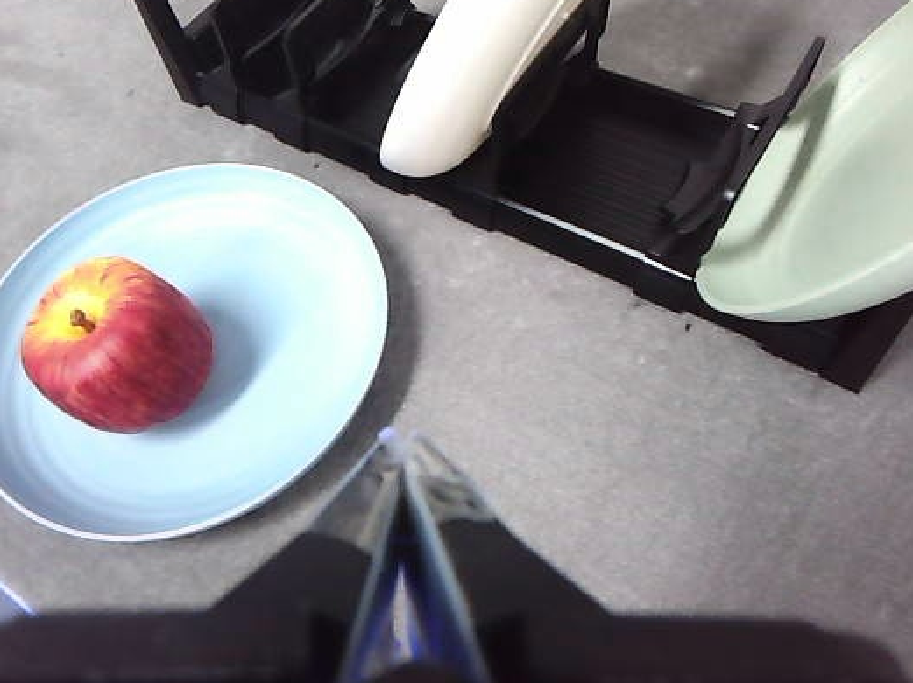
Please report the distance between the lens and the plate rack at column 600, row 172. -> 40.9 cm
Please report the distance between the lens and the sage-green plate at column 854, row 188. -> 33.5 cm
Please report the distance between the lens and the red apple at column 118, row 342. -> 31.0 cm
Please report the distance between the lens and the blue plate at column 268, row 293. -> 39.2 cm
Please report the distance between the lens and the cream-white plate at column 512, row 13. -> 26.6 cm
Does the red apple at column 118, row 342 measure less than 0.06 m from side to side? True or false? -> False
